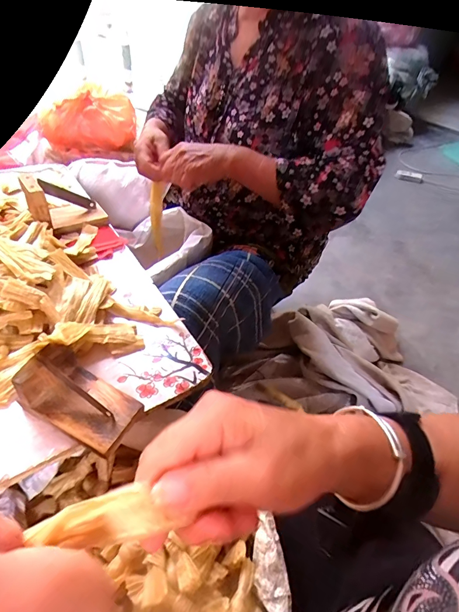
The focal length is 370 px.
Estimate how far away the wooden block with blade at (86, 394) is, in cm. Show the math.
Edges: (21, 368), (118, 442)
Physical size ≈ 11.8 cm
Apparent size = sqrt((118 - 21)^2 + (442 - 368)^2) = 122 px
Depth = focal length * physical size / apparent size = 370 * 11.8 / 122 = 35.8 cm
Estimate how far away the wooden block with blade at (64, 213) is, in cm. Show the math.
Edges: (18, 182), (108, 222)
Physical size ≈ 14.9 cm
Apparent size = sqrt((108 - 18)^2 + (222 - 182)^2) = 98 px
Depth = focal length * physical size / apparent size = 370 * 14.9 / 98 = 56.3 cm
